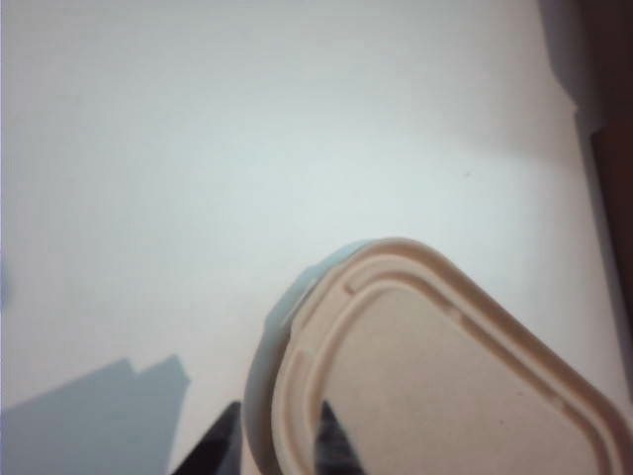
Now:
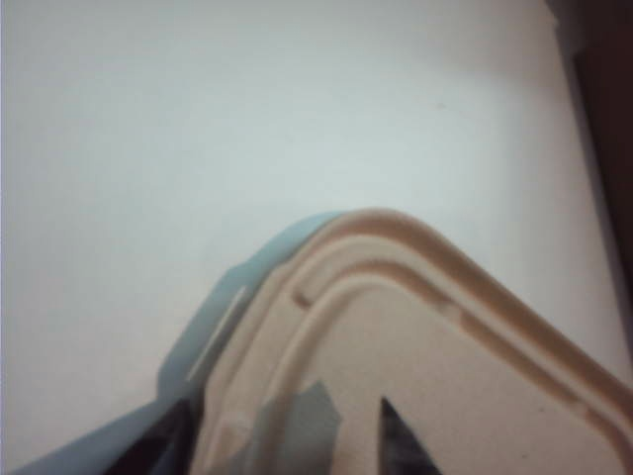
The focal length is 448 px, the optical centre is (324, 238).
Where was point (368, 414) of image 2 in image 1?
[384, 375]
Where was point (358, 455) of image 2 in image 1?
[376, 397]
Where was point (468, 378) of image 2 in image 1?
[456, 369]
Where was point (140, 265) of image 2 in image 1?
[264, 275]
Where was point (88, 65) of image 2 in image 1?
[246, 175]
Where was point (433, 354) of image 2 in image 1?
[431, 349]
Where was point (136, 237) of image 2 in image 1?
[263, 261]
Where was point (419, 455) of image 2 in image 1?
on the gripper
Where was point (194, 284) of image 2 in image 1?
[289, 288]
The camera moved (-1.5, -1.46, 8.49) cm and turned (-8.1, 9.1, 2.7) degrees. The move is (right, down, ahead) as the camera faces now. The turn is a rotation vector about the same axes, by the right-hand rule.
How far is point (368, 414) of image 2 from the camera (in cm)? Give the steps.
Same point in image 1: (384, 375)
Lens distortion: small
Corrected for the turn = (384, 375) rotated by (8.1, -9.1, -2.7) degrees = (316, 306)
Shift in y = 306 - 414 = -108 px
Pixels from centre = 306 - 238 = 68 px
Depth = (focal length × move down - pixels from centre × move ahead) / shift = (448 × (-1.46) - 68 × 8.49) / (-108) = (-654.08 - 577.32) / (-108) = -1231.4 / (-108) = 11.4 cm
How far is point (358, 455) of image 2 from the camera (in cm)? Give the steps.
Same point in image 1: (376, 397)
Lens distortion: small
Corrected for the turn = (376, 397) rotated by (8.1, -9.1, -2.7) degrees = (310, 327)
Shift in y = 327 - 455 = -128 px
Pixels from centre = 327 - 238 = 89 px
Depth = (focal length × move down - pixels from centre × move ahead) / shift = (448 × (-1.46) - 89 × 8.49) / (-128) = (-654.08 - 755.61) / (-128) = -1409.69 / (-128) = 11.0 cm
